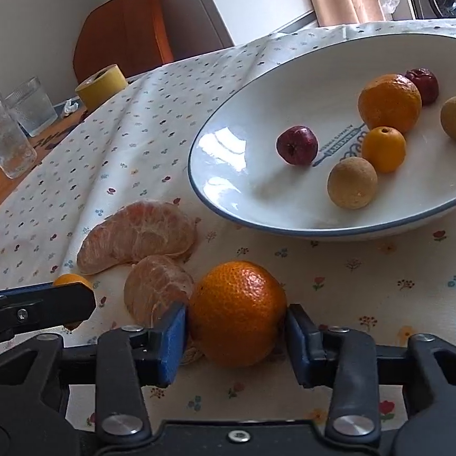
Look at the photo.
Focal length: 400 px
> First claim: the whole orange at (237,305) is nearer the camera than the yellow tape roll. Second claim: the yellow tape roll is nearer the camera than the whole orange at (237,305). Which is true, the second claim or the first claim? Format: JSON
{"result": "the first claim"}
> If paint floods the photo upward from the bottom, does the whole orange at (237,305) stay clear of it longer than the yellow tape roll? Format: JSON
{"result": "no"}
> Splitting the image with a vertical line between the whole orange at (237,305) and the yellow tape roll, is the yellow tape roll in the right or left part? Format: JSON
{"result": "left"}
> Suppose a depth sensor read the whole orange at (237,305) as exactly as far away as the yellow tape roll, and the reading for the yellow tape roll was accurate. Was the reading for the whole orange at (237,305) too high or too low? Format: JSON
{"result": "too high"}
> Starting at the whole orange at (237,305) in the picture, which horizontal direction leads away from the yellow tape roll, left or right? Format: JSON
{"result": "right"}
